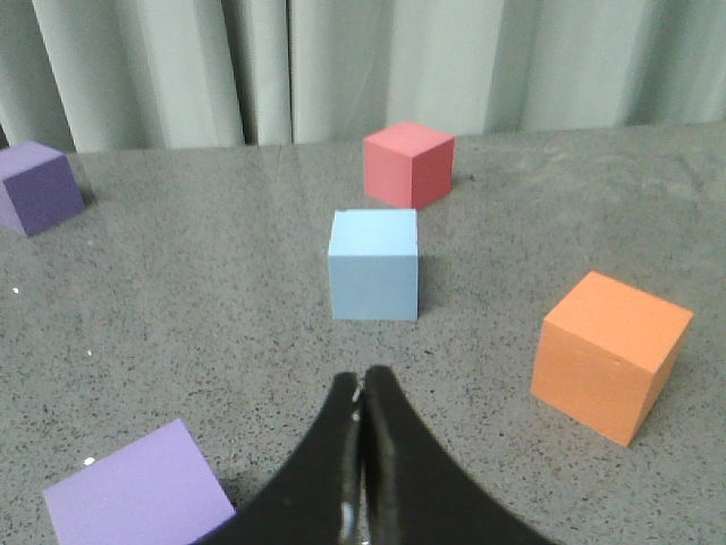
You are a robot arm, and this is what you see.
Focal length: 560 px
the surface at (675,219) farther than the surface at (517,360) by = 13.5 centimetres
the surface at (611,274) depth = 44.2 centimetres
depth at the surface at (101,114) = 64.9 centimetres
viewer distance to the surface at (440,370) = 36.5 centimetres
